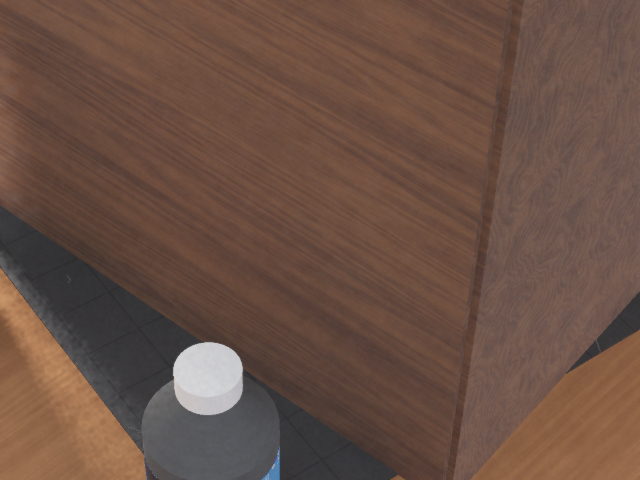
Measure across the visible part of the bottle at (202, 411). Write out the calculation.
Physical span ≈ 6.0 cm
Edges: (144, 411), (277, 411)
Apparent span = 277 - 144 = 133 px
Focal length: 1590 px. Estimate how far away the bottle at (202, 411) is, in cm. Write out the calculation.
Distance from the camera = focal length * physical span / apparent span = 1590 * 6.0 / 133 = 71.7 cm
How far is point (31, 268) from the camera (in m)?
0.907
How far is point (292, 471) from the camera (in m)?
0.818
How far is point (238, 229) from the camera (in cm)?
78.1
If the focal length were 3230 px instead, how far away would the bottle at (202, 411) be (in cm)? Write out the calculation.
Distance from the camera = focal length * physical span / apparent span = 3230 * 6.0 / 133 = 145.7 cm
